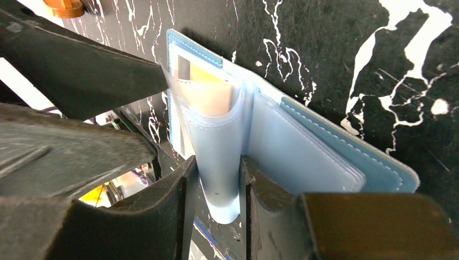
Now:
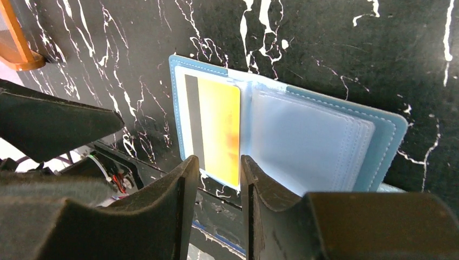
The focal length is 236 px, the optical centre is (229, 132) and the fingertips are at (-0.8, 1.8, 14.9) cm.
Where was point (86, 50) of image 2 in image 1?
[126, 11]
